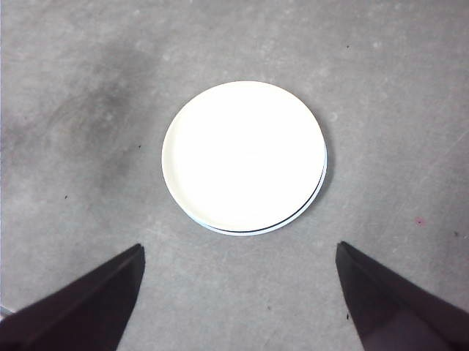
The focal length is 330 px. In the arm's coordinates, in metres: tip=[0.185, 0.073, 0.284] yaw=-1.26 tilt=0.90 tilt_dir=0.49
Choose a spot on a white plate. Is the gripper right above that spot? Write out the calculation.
White plate: pixel (245, 155)
Spot straight below the gripper: (294, 322)
Gap right in the image ≈ -0.049 m
Gap up in the image ≈ 0.204 m
Image right, in the arm's axes = (cos(yaw), sin(yaw)) = (cos(-1.26), sin(-1.26)) = (0.306, -0.952)
Image up, in the arm's axes = (-sin(yaw), cos(yaw)) = (0.952, 0.306)
Move = gap right · image right + gap up · image up = -0.049 · (0.306, -0.952) + 0.204 · (0.952, 0.306) = (0.179, 0.109) m
Target = tip + move = (0.185, 0.073) + (0.179, 0.109) = (0.364, 0.182) m
Length of the move = √(0.179² + 0.109²) = 0.210 m
Lined up (within 0.02 m)? 0.210 ≥ 0.02, so no
